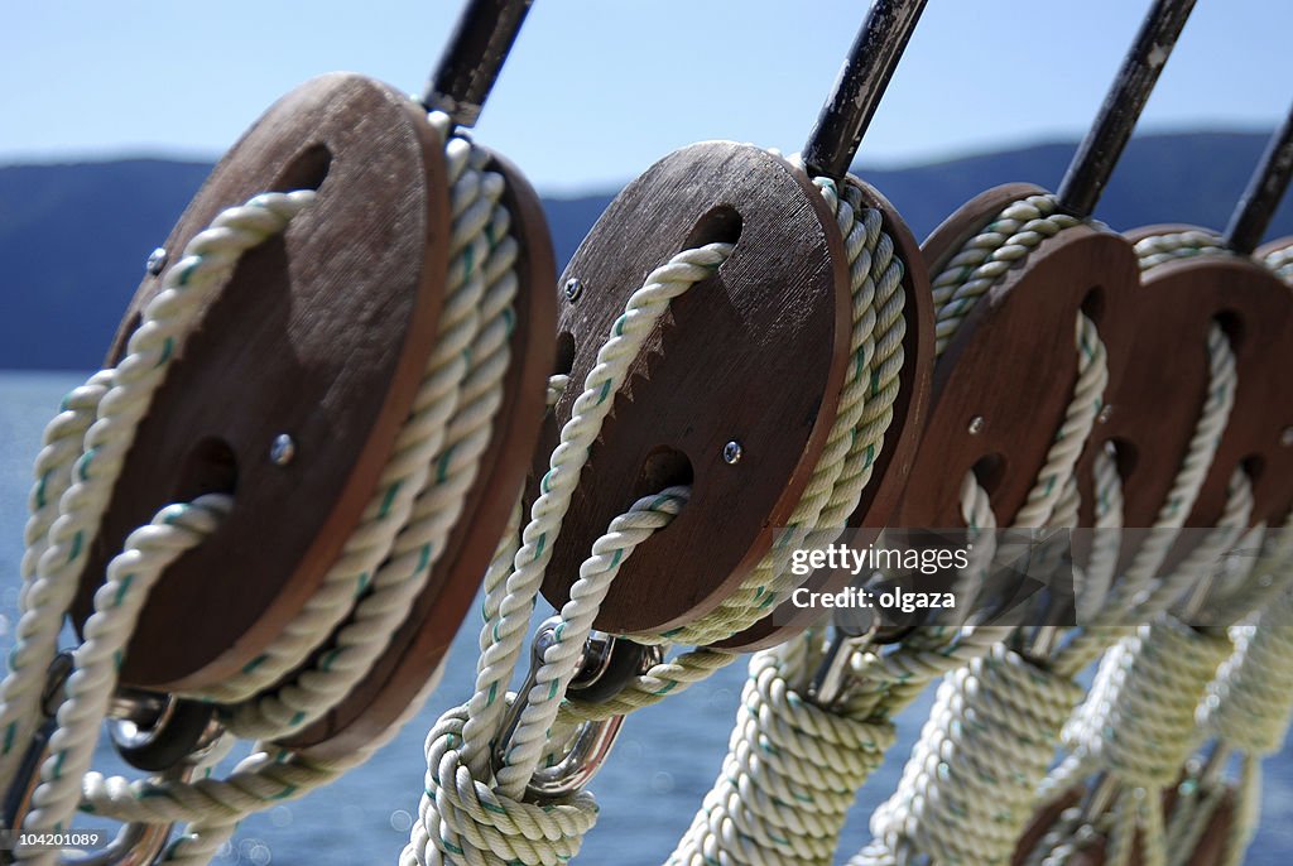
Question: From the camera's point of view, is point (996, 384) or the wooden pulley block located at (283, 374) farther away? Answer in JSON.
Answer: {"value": "point (996, 384)"}

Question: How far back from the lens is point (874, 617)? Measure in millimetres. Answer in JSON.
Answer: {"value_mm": 883}

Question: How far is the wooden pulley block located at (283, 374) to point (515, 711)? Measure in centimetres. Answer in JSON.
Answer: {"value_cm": 15.0}

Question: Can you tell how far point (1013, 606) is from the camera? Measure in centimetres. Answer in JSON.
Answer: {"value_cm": 92.2}

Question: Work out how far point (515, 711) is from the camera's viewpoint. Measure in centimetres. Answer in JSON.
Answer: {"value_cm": 74.7}

